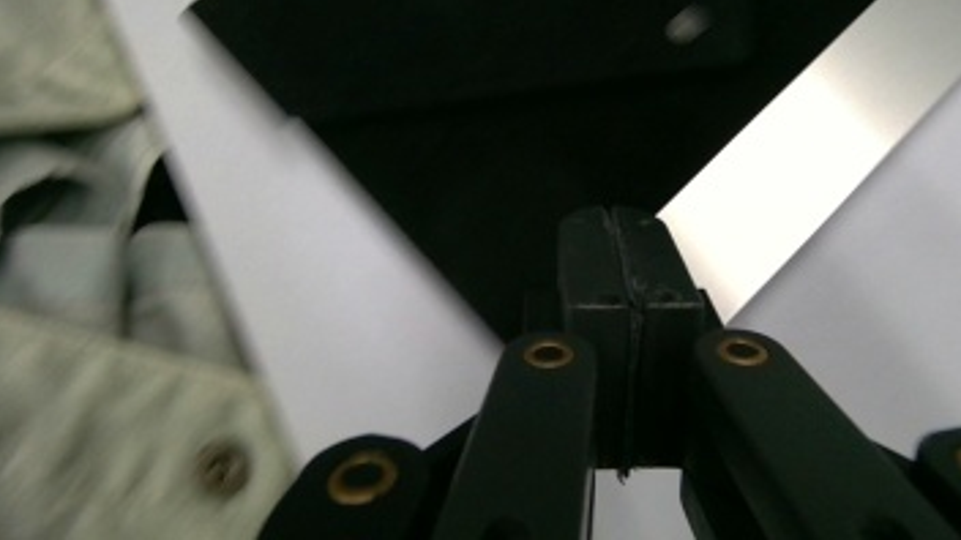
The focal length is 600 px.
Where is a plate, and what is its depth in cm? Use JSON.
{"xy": [850, 124], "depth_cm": 15.0}
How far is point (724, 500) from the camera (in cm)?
6.5
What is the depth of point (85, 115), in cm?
20.5
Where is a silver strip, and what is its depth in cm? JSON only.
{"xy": [850, 77], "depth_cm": 15.4}
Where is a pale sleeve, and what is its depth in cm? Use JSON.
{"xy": [75, 265], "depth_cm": 18.3}
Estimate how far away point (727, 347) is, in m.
0.070
